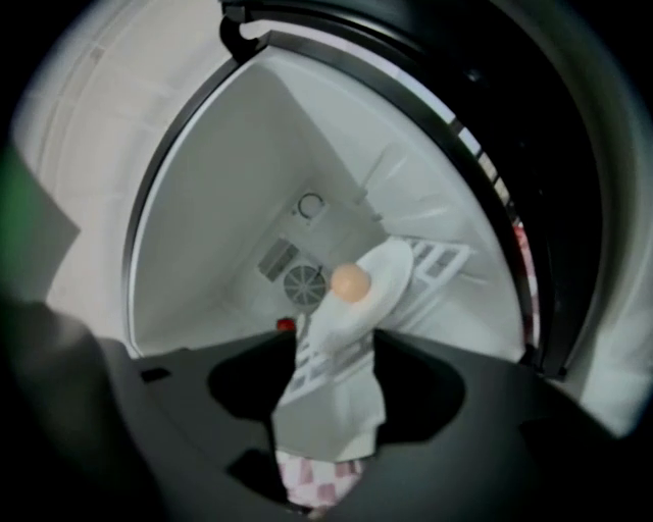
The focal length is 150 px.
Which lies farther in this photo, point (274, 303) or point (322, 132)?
point (274, 303)

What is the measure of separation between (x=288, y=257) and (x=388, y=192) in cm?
21.2

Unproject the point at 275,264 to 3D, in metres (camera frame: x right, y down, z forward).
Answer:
(-0.103, 0.014, 0.286)

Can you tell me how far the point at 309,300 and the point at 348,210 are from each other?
180 mm

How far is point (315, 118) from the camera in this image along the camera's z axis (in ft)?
0.30

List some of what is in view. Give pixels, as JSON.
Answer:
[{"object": "pale brown egg", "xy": [351, 283]}, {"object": "round white plate", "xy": [393, 268]}]

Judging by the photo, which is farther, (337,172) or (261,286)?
(261,286)

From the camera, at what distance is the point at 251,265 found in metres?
0.29

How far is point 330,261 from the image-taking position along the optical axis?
0.918ft

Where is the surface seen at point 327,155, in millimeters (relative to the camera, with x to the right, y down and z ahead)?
(-2, -105, 141)

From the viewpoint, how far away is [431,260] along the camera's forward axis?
115 mm

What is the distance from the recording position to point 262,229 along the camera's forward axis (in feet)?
0.88

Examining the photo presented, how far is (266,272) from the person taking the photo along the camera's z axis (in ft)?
0.95

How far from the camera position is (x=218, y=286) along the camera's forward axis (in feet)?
0.90

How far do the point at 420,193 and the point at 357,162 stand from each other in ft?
0.19

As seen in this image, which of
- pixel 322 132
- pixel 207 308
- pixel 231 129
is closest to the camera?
pixel 231 129

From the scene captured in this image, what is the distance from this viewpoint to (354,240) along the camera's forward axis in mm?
270

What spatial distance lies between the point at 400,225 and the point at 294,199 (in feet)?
0.60
